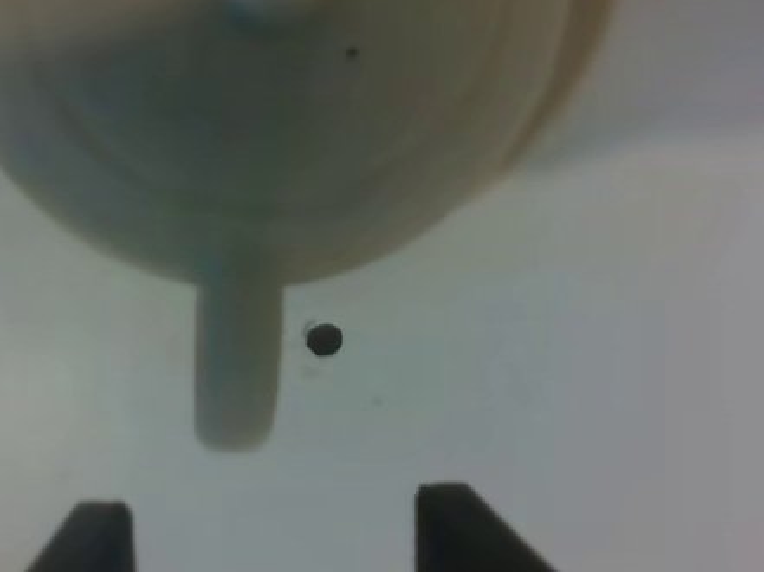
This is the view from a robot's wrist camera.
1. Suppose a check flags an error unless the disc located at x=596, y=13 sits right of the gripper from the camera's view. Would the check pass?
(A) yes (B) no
(A) yes
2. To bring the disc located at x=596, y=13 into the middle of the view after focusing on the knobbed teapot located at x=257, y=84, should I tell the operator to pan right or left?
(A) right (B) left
(A) right
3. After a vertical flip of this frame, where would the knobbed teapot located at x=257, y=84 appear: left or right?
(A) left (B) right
(A) left
